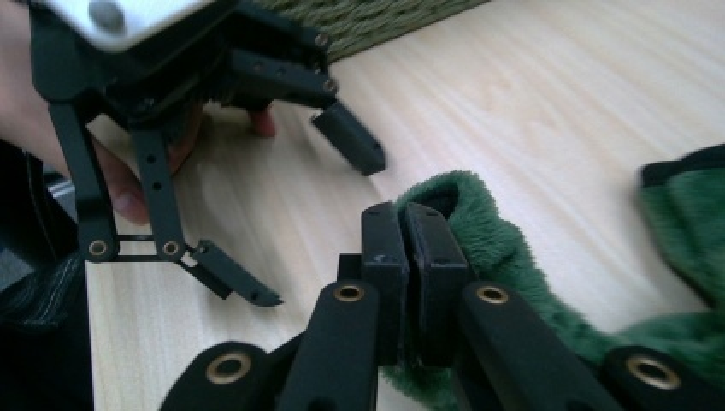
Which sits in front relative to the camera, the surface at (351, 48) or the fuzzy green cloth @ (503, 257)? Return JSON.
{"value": "fuzzy green cloth @ (503, 257)"}
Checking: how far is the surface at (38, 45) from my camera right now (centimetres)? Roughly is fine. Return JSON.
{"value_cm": 12}
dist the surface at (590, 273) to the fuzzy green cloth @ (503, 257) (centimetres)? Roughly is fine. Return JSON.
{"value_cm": 8}
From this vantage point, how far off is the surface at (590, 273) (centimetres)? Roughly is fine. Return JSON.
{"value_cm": 16}
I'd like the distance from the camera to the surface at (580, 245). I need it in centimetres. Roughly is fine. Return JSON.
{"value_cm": 17}
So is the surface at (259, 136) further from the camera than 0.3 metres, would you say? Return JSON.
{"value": false}
